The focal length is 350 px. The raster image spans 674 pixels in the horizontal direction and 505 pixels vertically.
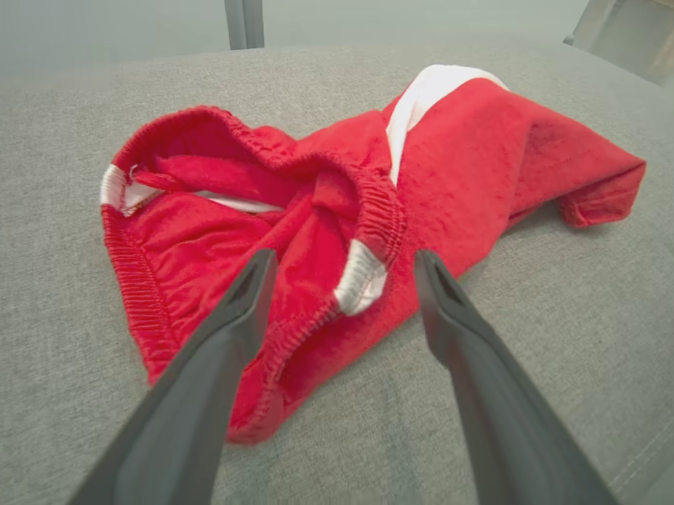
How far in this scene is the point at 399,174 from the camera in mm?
161

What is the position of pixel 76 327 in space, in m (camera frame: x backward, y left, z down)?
(-0.144, 0.112, 0.033)

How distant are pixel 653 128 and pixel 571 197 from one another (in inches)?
8.70

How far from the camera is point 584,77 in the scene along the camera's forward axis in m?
0.393

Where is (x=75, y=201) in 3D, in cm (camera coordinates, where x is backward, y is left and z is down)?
(-18.3, 14.4, -2.8)

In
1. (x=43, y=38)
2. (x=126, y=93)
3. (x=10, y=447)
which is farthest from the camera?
(x=43, y=38)

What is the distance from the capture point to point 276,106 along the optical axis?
0.867 ft

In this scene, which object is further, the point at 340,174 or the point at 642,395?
the point at 642,395

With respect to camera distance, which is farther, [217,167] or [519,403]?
[217,167]

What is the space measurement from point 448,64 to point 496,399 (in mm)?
389

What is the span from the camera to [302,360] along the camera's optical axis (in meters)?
0.133

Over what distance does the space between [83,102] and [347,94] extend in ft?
0.682

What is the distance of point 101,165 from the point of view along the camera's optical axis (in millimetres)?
202

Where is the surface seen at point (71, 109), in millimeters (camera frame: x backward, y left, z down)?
(-239, 194, -105)

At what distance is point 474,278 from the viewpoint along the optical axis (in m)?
0.187

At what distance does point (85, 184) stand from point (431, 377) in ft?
0.703

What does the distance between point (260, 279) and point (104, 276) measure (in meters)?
0.110

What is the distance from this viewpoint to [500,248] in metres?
0.202

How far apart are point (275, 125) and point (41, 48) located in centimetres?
44.3

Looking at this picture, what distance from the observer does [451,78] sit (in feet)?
0.633

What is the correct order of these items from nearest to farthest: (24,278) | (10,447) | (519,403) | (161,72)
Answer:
(519,403)
(10,447)
(24,278)
(161,72)

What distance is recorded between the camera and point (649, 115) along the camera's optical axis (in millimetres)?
342

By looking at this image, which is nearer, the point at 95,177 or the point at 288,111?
the point at 95,177
